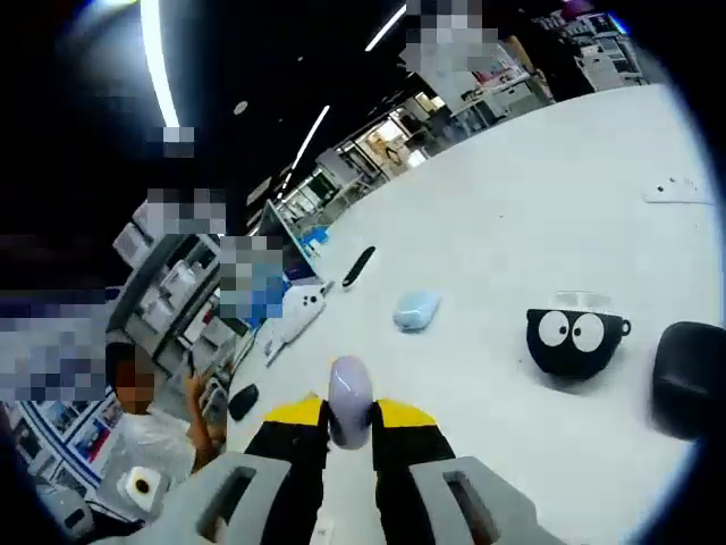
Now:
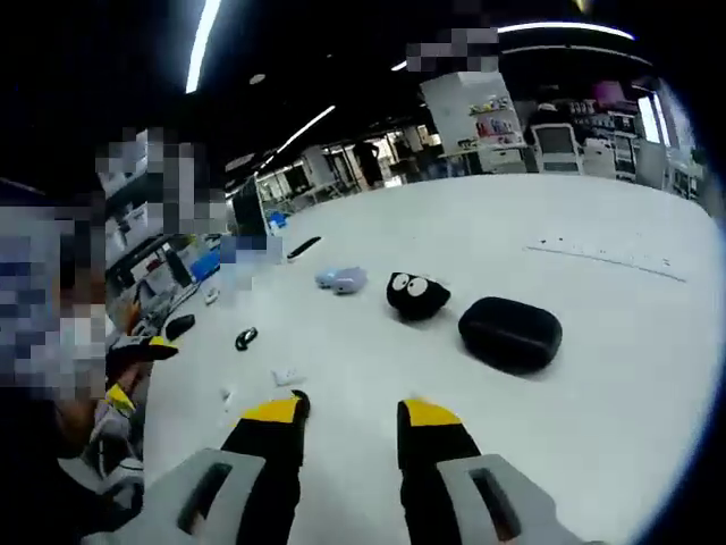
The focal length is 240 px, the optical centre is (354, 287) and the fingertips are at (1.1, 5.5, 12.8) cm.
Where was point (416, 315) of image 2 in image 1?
[581, 373]
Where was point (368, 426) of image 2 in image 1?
out of view
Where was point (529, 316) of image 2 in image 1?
out of view
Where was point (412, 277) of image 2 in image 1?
[571, 316]
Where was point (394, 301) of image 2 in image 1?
[546, 360]
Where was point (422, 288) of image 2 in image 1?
[596, 335]
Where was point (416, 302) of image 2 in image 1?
[587, 358]
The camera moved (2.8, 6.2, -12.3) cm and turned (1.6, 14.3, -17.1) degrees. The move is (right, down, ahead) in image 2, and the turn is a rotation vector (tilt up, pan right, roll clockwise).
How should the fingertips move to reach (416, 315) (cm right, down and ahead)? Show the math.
In image 1: (581, 373)
Lens distortion: too large to triangulate
Depth by eye ≈ 23.9 cm
Right of the camera ≈ 6.4 cm
Down from the camera ≈ 2.8 cm
From the fingertips = (right, down, depth) − fingertips = (6.4, 2.8, 23.9) − (1.1, 5.5, 12.8) = (5.3, -2.7, 11.1) cm
Is that point where the fingertips would close? no
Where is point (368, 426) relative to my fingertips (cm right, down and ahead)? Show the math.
In image 1: out of view, so can't triangulate
Depth by eye ≈ 15.8 cm
Right of the camera ≈ 1.0 cm
Down from the camera ≈ 10.4 cm
From the fingertips = (right, down, depth) − fingertips = (1.0, 10.4, 15.8) − (1.1, 5.5, 12.8) = (-0.1, 4.9, 3.0) cm
Is that point where the fingertips would close? no
